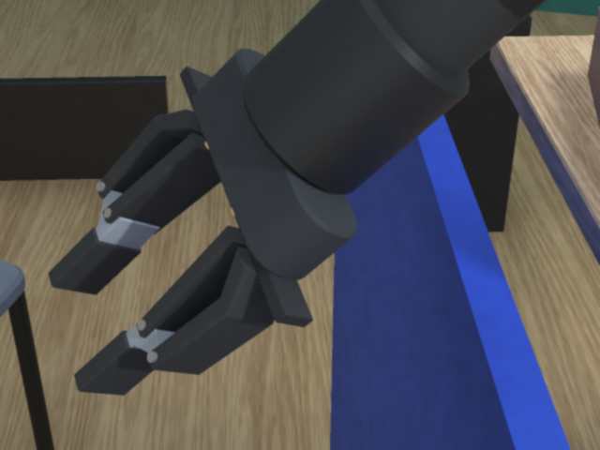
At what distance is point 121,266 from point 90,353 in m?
1.564

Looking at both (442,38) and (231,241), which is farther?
(231,241)

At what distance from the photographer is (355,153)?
343mm

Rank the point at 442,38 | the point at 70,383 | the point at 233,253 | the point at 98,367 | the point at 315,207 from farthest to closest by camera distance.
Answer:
the point at 70,383 → the point at 98,367 → the point at 233,253 → the point at 315,207 → the point at 442,38

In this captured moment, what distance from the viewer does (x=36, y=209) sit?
7.956 feet

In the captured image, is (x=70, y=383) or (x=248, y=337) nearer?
(x=248, y=337)

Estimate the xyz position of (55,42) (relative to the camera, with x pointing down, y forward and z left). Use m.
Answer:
(-0.635, 3.366, 0.850)

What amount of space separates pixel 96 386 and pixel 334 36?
187 millimetres

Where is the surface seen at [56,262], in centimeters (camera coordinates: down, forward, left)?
(8.5, 222.9, 56.1)

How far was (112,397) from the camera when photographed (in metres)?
1.845

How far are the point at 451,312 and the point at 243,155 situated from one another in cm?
15.5

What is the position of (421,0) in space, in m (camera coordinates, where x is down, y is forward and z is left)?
(-0.074, 0.318, -0.040)

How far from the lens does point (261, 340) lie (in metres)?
1.988

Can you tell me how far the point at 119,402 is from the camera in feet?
6.011

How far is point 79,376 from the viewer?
0.413m

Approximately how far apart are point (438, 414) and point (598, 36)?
58.6 centimetres

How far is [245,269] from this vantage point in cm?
35.9

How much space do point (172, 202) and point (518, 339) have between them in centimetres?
15.9

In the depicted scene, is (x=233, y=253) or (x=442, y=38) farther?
(x=233, y=253)

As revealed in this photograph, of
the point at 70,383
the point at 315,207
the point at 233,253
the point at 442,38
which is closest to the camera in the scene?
the point at 442,38

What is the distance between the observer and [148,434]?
176.1 cm

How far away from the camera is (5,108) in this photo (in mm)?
2432
